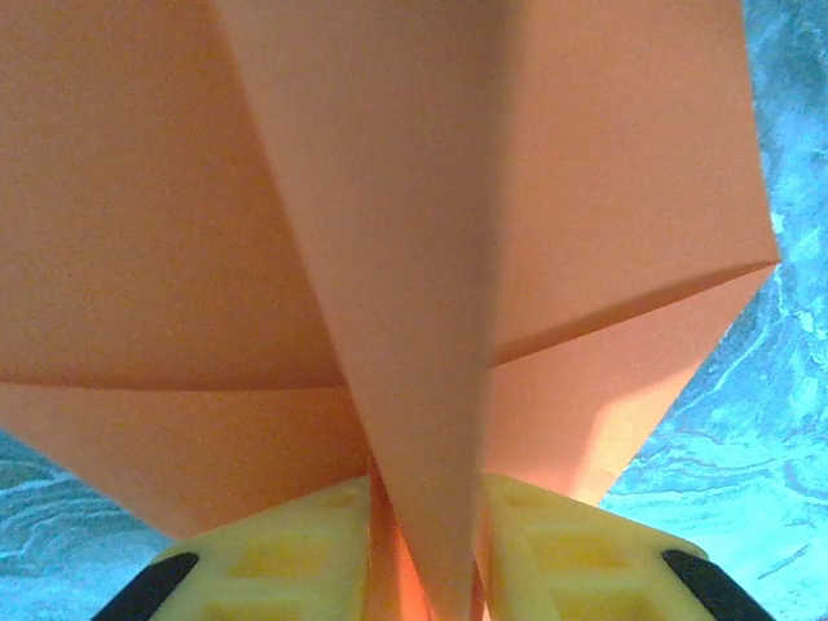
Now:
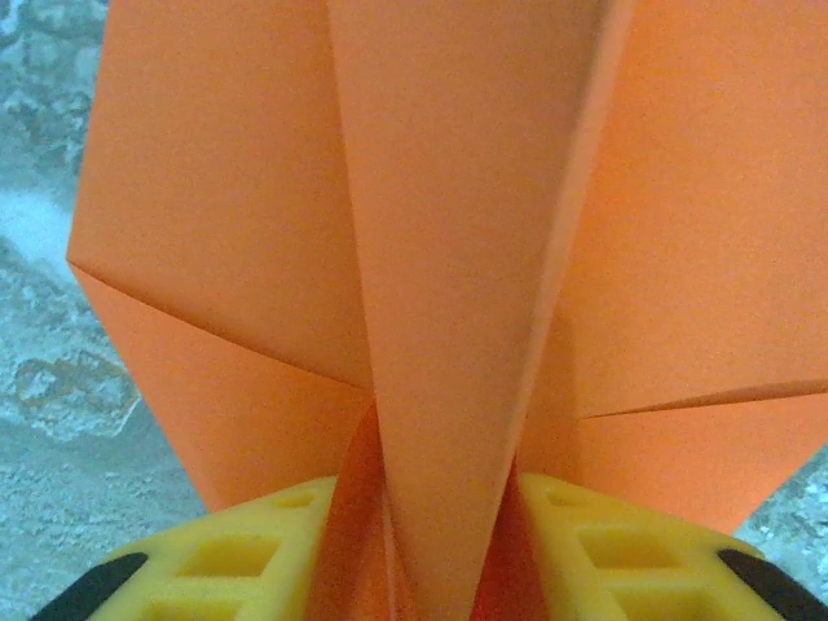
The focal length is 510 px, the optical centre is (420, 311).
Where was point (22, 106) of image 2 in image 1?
out of view
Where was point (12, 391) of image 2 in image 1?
out of view
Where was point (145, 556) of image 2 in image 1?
on the gripper
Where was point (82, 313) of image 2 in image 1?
out of view
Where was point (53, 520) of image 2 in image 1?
out of view
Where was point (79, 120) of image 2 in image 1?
out of view
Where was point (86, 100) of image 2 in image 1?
out of view
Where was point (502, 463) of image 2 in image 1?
moved
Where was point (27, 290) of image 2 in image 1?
out of view
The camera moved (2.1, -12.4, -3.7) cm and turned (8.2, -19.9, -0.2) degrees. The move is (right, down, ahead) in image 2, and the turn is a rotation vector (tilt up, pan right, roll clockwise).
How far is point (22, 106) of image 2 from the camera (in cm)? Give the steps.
In image 1: out of view, so can't triangulate
Estimated depth ≈ 7.7 cm
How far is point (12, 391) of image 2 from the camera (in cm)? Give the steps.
In image 1: out of view, so can't triangulate
Estimated depth ≈ 8.8 cm
